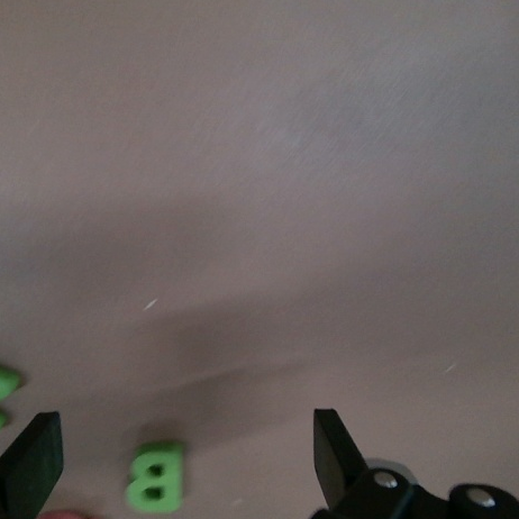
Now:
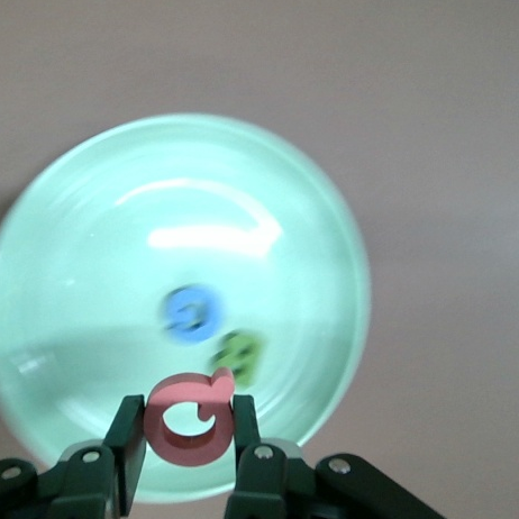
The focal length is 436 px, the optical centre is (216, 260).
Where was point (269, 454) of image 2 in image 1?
on the gripper
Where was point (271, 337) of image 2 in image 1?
out of view
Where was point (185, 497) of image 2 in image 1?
out of view
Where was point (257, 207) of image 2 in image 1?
out of view
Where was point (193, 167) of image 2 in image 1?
out of view
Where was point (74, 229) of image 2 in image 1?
out of view
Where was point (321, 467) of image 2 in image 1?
on the gripper
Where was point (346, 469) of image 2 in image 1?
on the gripper
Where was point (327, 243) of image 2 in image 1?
out of view
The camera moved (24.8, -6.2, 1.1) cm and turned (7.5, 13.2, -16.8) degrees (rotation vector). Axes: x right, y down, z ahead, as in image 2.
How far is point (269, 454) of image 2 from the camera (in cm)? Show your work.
Match in image 1: it moves with the camera, so can't triangulate
Depth ≈ 11.5 cm
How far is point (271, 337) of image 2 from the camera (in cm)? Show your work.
Match in image 1: out of view, so can't triangulate
Depth ≈ 25.1 cm
